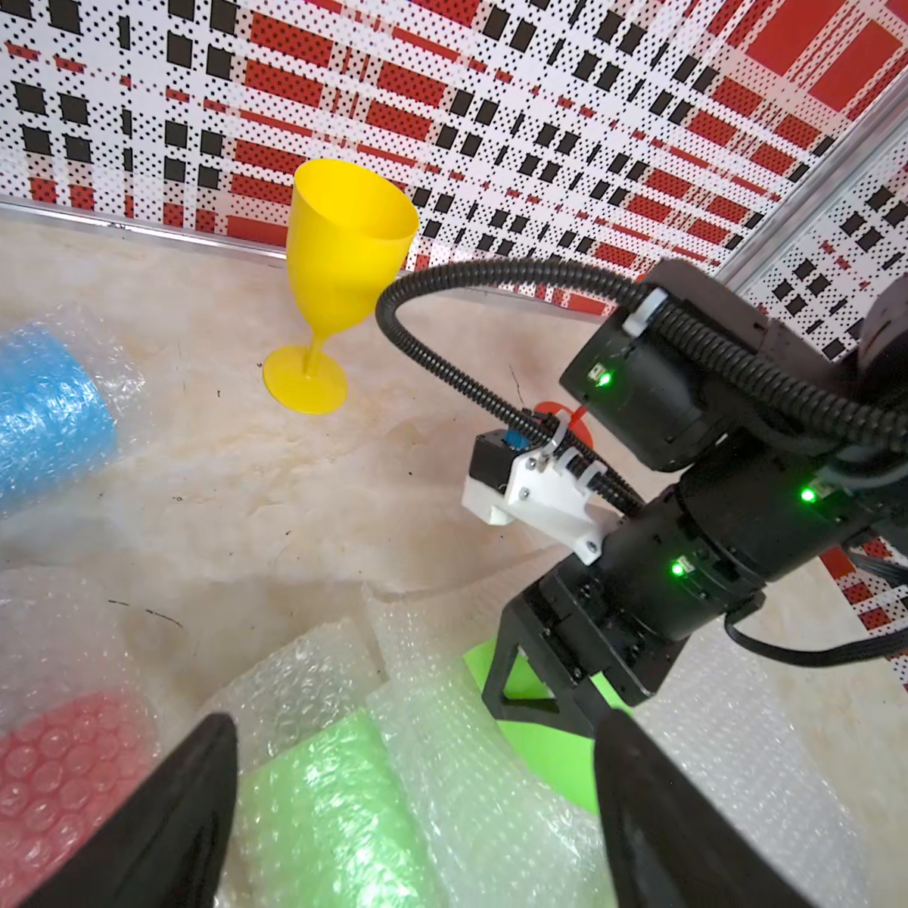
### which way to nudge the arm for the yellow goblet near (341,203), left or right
Left.

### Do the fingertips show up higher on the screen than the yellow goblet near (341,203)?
No.

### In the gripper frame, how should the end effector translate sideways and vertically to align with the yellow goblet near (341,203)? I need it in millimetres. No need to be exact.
50 mm left, 71 mm up.

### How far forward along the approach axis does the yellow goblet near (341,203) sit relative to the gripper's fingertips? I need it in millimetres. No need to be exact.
338 mm.

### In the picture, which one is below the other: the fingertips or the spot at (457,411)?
The fingertips.

